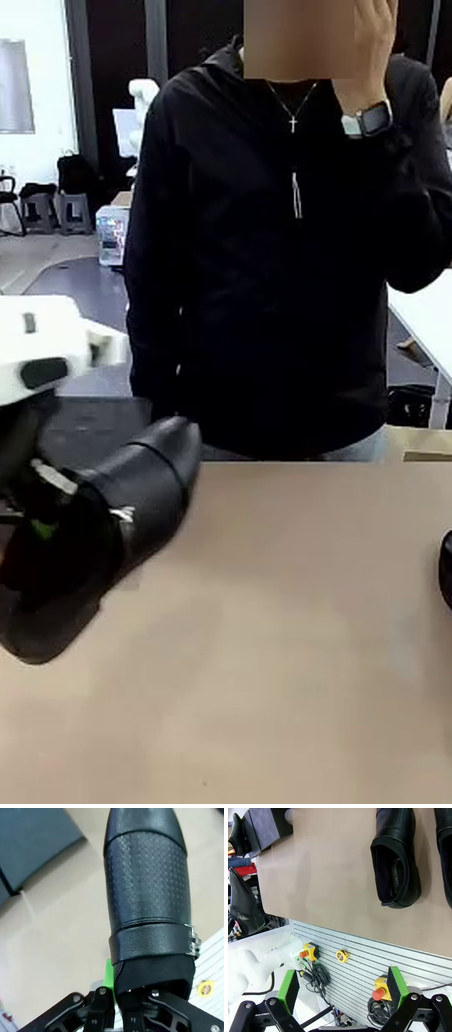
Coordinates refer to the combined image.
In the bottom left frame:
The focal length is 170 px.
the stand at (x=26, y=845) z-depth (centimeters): 33.8
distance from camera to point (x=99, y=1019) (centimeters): 8.0
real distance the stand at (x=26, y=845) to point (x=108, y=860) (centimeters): 31.9
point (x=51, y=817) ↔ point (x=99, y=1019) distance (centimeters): 40.5
